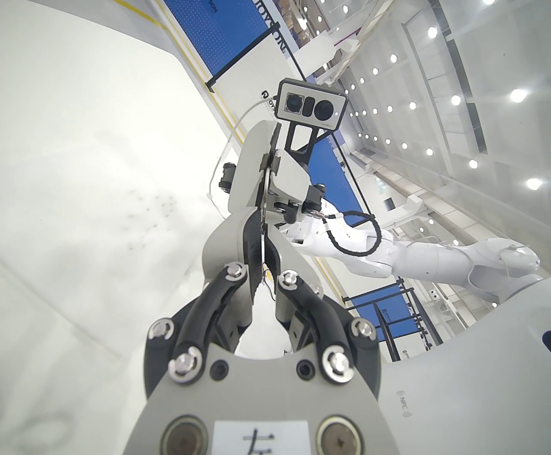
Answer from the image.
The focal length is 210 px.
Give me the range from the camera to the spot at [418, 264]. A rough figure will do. 0.41 m
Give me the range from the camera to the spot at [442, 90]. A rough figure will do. 3.82 m
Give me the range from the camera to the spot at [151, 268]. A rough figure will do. 0.25 m
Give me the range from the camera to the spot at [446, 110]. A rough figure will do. 3.98 m
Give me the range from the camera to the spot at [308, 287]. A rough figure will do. 0.09 m
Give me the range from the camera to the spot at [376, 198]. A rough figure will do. 6.19 m
